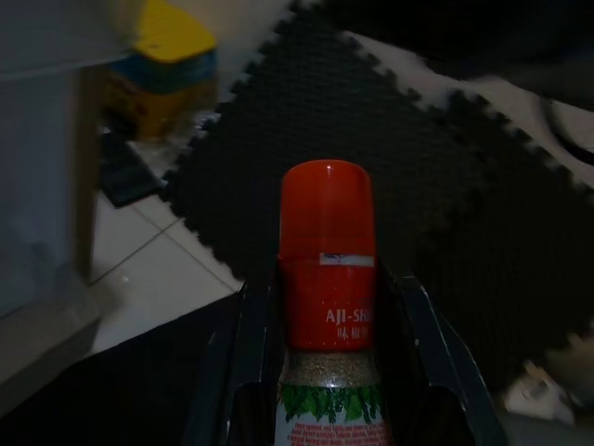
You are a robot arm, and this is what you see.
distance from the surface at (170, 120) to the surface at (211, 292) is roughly 444 mm
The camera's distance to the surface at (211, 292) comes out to 835 mm.
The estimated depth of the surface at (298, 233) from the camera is 94 mm.
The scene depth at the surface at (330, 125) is 818 mm.
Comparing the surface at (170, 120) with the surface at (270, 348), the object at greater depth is the surface at (170, 120).
